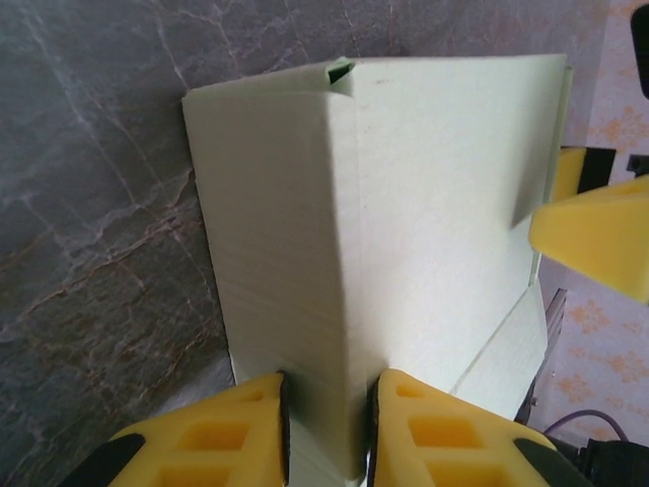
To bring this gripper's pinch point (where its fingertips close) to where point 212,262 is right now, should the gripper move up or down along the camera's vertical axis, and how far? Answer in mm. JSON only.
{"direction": "up", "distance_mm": 30}

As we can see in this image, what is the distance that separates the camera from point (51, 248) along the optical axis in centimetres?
6.9

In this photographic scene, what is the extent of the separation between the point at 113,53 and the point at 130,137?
0.048ft

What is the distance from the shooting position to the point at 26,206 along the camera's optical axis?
0.065 m

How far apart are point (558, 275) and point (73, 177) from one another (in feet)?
1.959

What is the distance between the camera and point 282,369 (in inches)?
3.53

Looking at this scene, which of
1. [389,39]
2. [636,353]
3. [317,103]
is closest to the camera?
[317,103]

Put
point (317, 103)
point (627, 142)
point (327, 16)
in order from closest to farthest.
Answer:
point (317, 103) → point (327, 16) → point (627, 142)

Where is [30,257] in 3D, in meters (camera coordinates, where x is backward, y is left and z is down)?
(-0.067, 0.049, 0.002)

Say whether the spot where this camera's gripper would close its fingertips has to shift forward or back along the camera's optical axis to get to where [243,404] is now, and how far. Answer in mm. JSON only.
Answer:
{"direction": "back", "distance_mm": 19}

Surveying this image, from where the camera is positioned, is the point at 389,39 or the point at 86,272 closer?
the point at 86,272

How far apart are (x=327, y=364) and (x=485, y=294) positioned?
0.278 ft

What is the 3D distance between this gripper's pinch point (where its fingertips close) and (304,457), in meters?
0.017

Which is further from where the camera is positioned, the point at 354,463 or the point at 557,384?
the point at 557,384

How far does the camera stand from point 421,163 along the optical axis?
0.086 metres

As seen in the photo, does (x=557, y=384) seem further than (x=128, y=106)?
Yes

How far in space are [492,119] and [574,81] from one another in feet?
1.128

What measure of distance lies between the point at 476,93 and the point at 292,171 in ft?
0.205

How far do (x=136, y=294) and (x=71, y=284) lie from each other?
1.3cm

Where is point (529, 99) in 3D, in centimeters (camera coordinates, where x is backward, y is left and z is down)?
(-13.9, -7.4, -5.1)

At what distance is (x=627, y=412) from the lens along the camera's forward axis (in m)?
0.610

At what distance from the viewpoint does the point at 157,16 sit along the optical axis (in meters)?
0.075

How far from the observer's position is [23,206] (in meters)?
0.065

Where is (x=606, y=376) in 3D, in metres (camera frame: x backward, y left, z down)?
(-0.614, -0.447, 0.206)

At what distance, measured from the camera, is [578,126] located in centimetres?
43.8

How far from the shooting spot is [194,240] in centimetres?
9.1

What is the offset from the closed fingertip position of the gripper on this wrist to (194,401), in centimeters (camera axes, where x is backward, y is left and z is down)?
(-0.6, 3.3, 0.4)
